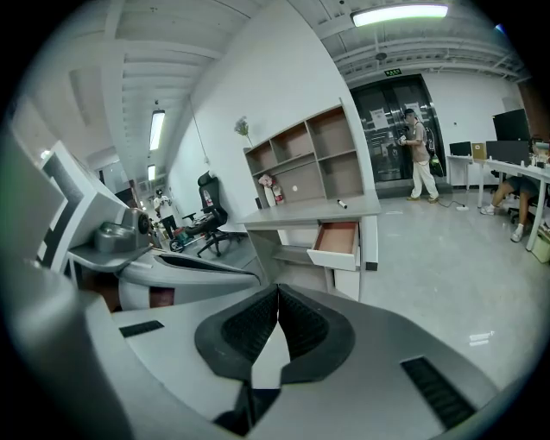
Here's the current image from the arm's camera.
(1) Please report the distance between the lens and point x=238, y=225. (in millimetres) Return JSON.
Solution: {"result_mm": 1926}
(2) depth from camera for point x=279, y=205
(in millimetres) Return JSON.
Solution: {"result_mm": 1164}
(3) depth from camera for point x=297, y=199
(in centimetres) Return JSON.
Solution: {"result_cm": 114.4}
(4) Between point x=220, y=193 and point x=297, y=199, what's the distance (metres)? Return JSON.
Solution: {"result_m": 1.284}
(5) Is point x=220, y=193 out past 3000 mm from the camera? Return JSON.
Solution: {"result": false}
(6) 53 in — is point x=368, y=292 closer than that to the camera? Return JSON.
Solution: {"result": true}
